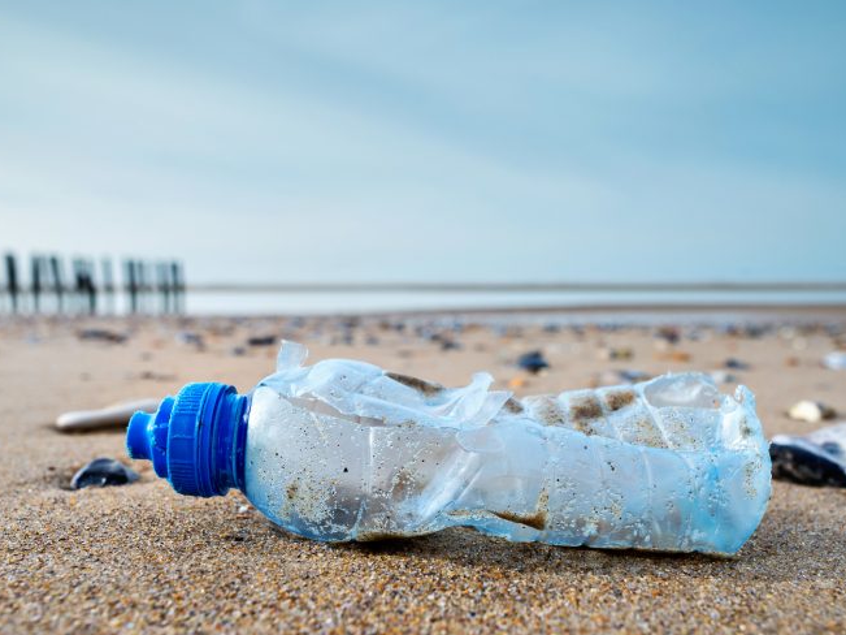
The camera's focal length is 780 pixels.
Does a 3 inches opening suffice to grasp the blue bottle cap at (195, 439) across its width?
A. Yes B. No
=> A
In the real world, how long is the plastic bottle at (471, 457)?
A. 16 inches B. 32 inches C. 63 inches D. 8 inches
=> D
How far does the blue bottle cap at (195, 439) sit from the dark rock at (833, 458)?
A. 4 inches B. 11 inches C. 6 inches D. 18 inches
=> B
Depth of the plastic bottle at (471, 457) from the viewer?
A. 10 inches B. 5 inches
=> A
